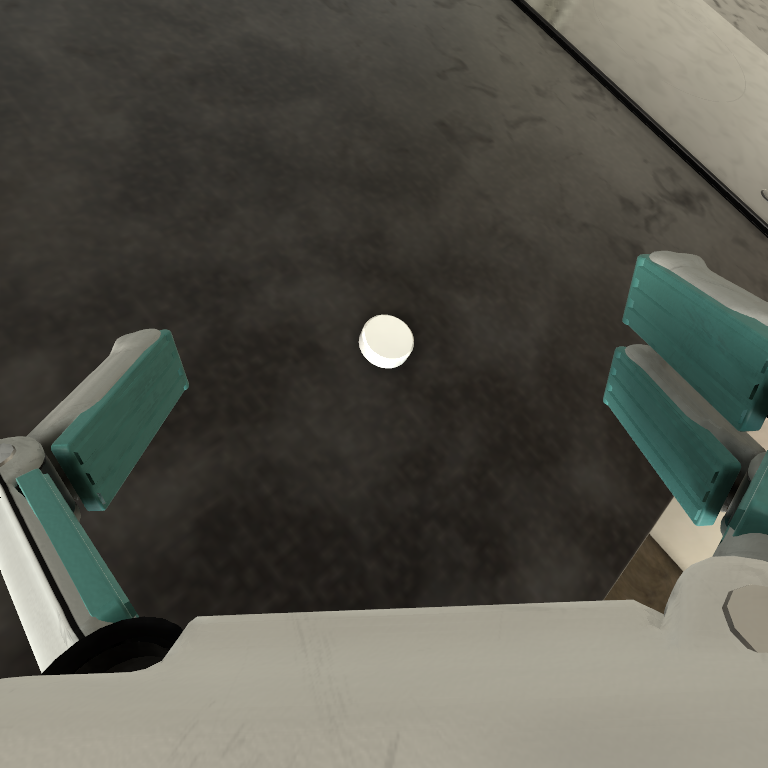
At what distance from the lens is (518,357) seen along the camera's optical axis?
0.253m

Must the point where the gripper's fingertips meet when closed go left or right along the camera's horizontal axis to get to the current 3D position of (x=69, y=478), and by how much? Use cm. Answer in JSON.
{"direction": "left", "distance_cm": 6.5}

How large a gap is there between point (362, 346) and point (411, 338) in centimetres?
2.4

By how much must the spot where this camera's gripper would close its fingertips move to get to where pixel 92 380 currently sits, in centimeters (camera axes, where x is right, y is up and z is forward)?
(-6.9, -1.0, -2.5)

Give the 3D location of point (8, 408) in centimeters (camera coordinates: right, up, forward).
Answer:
(-13.9, -0.9, 17.4)

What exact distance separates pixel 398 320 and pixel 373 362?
0.082 ft

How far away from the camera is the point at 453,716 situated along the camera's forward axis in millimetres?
32

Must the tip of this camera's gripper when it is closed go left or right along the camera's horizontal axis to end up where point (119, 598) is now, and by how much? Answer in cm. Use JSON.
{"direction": "left", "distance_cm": 3.8}

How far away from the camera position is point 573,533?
8.59 inches

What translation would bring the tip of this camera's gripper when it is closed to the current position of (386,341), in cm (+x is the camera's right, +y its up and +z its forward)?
(-0.2, 1.0, 9.4)

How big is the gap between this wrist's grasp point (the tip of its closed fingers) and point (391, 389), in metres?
0.094

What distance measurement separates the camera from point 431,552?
19.6 centimetres

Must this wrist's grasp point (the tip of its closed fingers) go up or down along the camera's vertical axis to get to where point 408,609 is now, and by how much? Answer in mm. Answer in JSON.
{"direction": "down", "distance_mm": 32}

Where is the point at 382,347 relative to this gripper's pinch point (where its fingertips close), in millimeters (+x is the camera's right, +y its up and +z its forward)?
(-4, 6, 92)

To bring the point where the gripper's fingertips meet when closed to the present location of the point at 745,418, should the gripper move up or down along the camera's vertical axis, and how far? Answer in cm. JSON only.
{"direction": "down", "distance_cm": 1.7}

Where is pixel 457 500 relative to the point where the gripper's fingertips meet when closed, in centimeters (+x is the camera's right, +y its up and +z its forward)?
(2.9, -6.3, 7.9)

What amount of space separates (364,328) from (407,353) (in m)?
0.024

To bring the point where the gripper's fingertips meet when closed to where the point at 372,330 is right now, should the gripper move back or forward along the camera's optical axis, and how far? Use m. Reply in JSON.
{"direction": "forward", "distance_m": 0.094}

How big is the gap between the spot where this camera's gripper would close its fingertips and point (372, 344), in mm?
92

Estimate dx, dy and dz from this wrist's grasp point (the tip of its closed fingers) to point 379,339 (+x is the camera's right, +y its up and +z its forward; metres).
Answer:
(-0.006, 0.010, 0.093)
